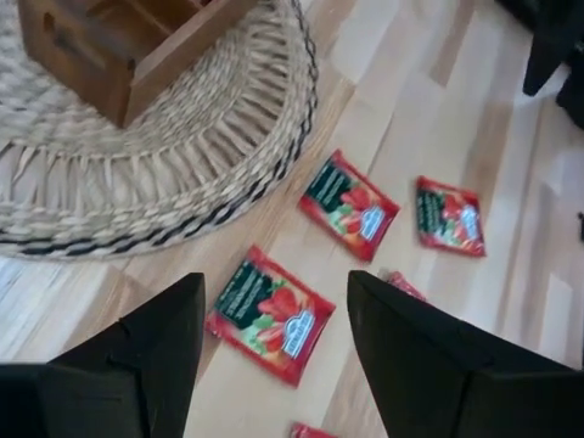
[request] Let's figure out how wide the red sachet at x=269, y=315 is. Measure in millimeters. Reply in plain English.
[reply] The width of the red sachet at x=269, y=315 is 73 mm.
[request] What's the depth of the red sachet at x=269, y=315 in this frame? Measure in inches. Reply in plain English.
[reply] The z-distance from the camera to the red sachet at x=269, y=315 is 10.3 in.
